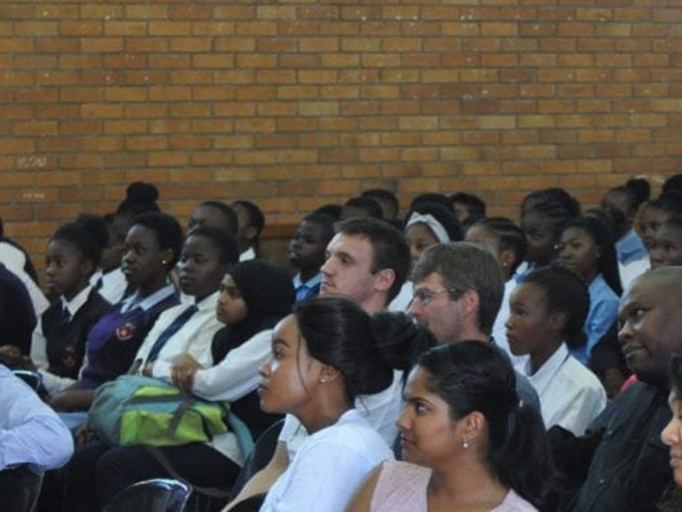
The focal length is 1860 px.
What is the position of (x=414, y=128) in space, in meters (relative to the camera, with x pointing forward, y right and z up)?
(10.54, 0.42, 0.73)

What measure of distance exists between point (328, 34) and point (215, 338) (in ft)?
15.2

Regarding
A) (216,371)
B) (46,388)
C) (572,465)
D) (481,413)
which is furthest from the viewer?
(46,388)

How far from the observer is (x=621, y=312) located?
4362 mm

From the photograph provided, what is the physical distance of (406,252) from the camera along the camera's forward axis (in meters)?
5.57

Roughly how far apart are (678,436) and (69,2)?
294 inches

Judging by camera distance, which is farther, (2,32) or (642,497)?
(2,32)

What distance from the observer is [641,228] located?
8894 mm

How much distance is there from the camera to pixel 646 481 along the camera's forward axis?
149 inches

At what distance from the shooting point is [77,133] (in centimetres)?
1005

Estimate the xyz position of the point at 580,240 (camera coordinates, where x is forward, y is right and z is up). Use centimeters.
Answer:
(684, 88, 6)

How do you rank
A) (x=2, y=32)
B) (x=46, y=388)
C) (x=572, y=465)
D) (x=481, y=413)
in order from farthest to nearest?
(x=2, y=32) > (x=46, y=388) > (x=572, y=465) > (x=481, y=413)

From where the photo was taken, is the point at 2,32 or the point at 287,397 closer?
the point at 287,397

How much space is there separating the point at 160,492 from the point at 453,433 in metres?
0.86

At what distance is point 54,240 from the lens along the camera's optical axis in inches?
298

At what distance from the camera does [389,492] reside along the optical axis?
3.53 m

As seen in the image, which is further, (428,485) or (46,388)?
(46,388)

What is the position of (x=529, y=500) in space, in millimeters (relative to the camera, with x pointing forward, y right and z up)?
(3492, 356, -460)

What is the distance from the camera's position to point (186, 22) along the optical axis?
400 inches

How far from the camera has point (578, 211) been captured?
9241mm

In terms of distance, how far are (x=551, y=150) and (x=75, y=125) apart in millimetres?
2746

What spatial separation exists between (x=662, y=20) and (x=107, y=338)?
5.23 meters

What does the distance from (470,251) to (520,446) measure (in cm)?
155
